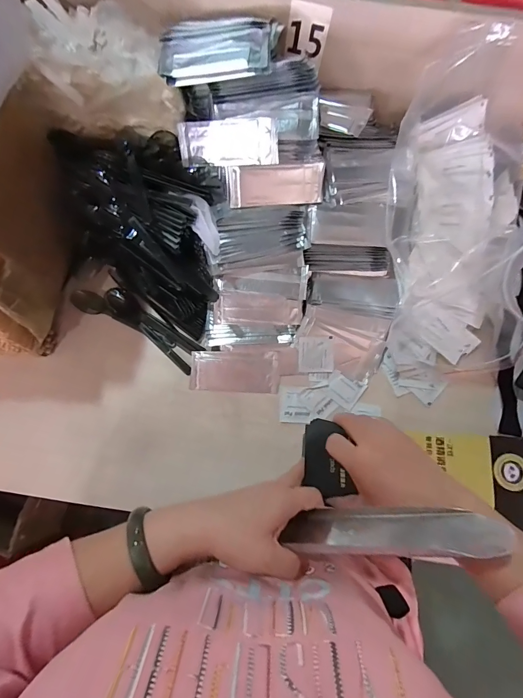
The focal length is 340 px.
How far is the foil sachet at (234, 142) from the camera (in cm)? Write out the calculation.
Opposite edges: (178, 144), (278, 140)
Actual span ≈ 12.3 cm
Span in pixels = sqrt((278 - 178)^2 + (144 - 140)^2) = 100 px
Depth = focal length * actual span / span in pixels = 340 * 12.3 / 100 = 41.8 cm
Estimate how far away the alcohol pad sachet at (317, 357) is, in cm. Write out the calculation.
Opposite edges: (298, 355), (333, 355)
Actual span ≈ 5.1 cm
Span in pixels = 333 - 298 = 35 px
Depth = focal length * actual span / span in pixels = 340 * 5.1 / 35 = 49.5 cm
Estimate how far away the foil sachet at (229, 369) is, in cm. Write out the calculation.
Opposite edges: (190, 372), (279, 372)
Actual span ≈ 12.5 cm
Span in pixels = 279 - 190 = 89 px
Depth = focal length * actual span / span in pixels = 340 * 12.5 / 89 = 47.8 cm
